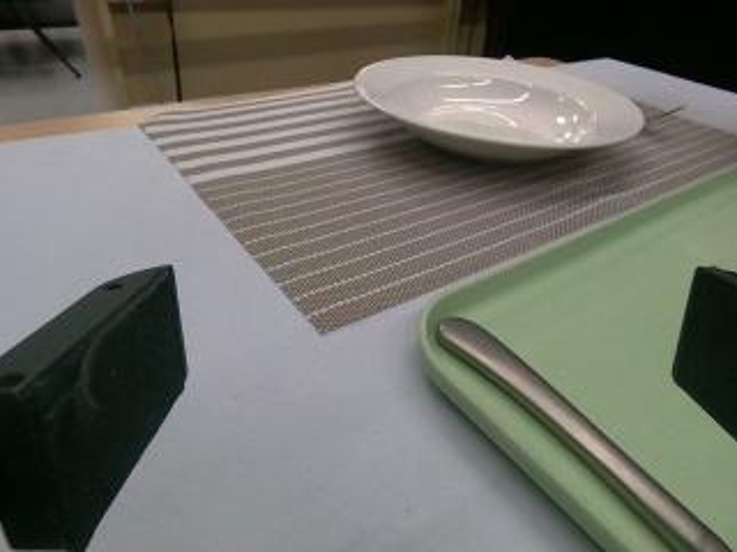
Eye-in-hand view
The surface at 155,396 — depth (m)?
The camera depth at the surface at 155,396 is 0.079 m.
The knife handle seen at 565,428 from the surface at 397,493, distance (m)?
A string stretched from the knife handle seen at 565,428 to the surface at 397,493 would measure 0.058 m.
Looking at this photo, is the surface at 480,205 or the knife handle seen at 565,428 farther from where the picture was taken?
Seen from the camera, of the surface at 480,205 and the knife handle seen at 565,428 the further one is the surface at 480,205.
What's the camera's distance to the surface at 67,141 (m)?
Seen from the camera, the surface at 67,141 lies at a depth of 0.335 m.
So which is further, the surface at 321,353 or the surface at 397,493?
Between the surface at 321,353 and the surface at 397,493, the more distant from the lens is the surface at 321,353.
Could you work out the distance between the surface at 137,479 and the surface at 155,396 (m)?
The distance of the surface at 137,479 from the surface at 155,396 is about 0.087 m.
The surface at 137,479 or the surface at 8,56, which one's closer?
Comparing the surface at 8,56 and the surface at 137,479, the smaller distance from the camera belongs to the surface at 137,479.
